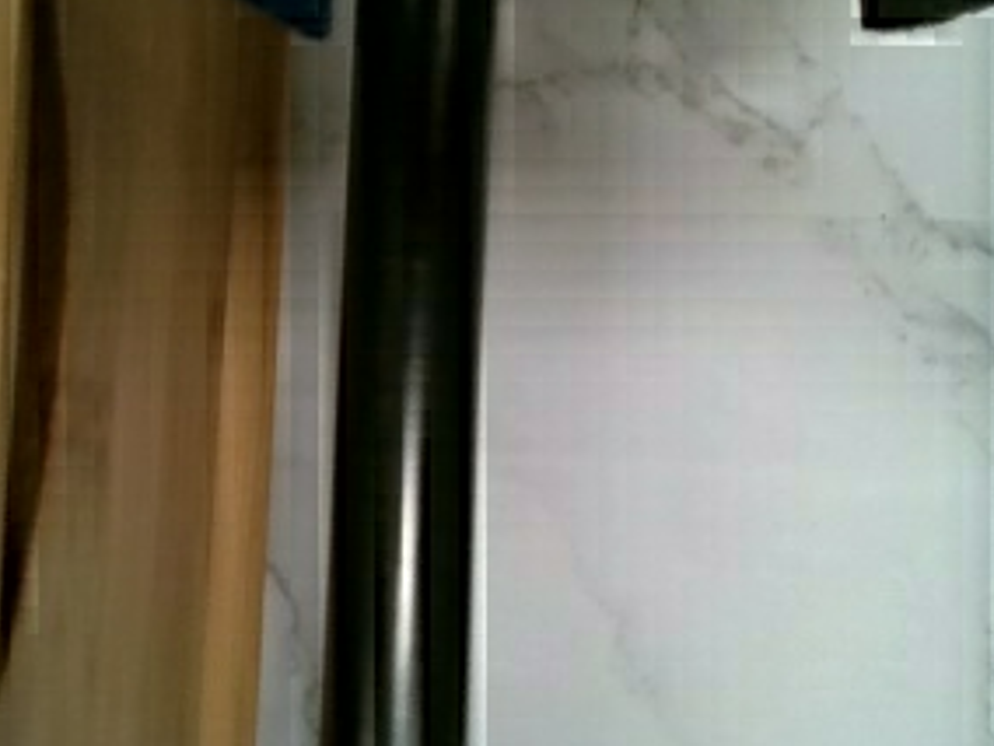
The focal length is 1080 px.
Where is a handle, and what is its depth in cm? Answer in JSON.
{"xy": [407, 344], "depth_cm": 15.2}
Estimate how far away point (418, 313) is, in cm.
15.3
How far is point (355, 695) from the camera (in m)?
0.150
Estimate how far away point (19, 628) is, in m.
0.134
